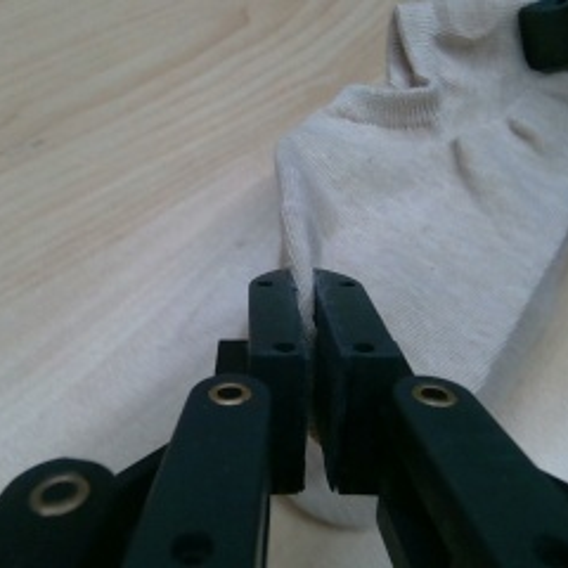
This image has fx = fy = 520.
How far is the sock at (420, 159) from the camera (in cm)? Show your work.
True size ≈ 8.4 cm
Opposite edges: (325, 109), (565, 237)
Size in the image = √((565 - 325)² + (237 - 109)²) = 272 px
Distance from the camera = focal length × true size / size in the image = 520 × 8.4 / 272 = 16.1 cm
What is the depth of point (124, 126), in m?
0.217
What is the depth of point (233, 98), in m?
0.231
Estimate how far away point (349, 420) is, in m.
0.078
